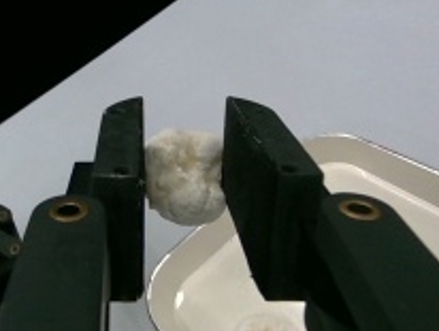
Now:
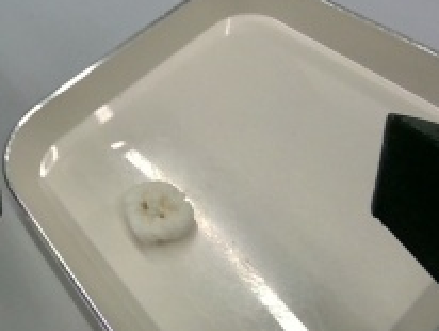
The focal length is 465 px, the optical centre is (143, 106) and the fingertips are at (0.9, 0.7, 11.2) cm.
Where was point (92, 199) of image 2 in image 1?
[214, 328]
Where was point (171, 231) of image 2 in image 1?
out of view
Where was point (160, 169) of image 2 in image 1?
[264, 305]
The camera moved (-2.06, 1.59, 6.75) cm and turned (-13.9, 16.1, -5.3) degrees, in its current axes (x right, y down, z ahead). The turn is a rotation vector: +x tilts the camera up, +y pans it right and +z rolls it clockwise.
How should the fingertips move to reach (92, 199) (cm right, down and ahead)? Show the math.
In image 1: (214, 328)
Lens distortion: small
Without the rotation = (214, 328) rotated by (13.9, -16.1, 5.3) degrees = (67, 201)
Disparity in x = 67 − 92 = -25 px
Pixels from centre = 67 − 143 = -76 px
Depth = (focal length × move right − pixels from centre × move ahead) ÷ disparity = (465 × (-2.06) − (-76) × 6.75) ÷ (-25) = (-957.9 − (-513)) ÷ (-25) = -444.9 ÷ (-25) = 17.8 cm
Right of the camera = (x − centre x) × depth ÷ focal length = (92 − 143) × 17.8 ÷ 465 = -2.0 cm
Down from the camera = (y − centre y) × depth ÷ focal length = (199 − 106) × 17.8 ÷ 465 = 3.6 cm
From the fingertips = (right, down, depth) − fingertips = (-2.0, 3.6, 17.8) − (0.9, 0.7, 11.2) = (-2.9, 2.9, 6.6) cm
Would the fingertips close on that exact spot? no
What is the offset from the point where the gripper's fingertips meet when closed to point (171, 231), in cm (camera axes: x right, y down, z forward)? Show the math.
In image 1: out of view, so can't triangulate
Depth ≈ 15.8 cm
Right of the camera = (x − centre x) × depth ÷ focal length = (171 − 143) × 15.8 ÷ 465 = 1.0 cm
Down from the camera = (y − centre y) × depth ÷ focal length = (231 − 106) × 15.8 ÷ 465 = 4.2 cm
From the fingertips = (right, down, depth) − fingertips = (1.0, 4.2, 15.8) − (0.9, 0.7, 11.2) = (0.1, 3.5, 4.6) cm
Would the fingertips close on that exact spot? no
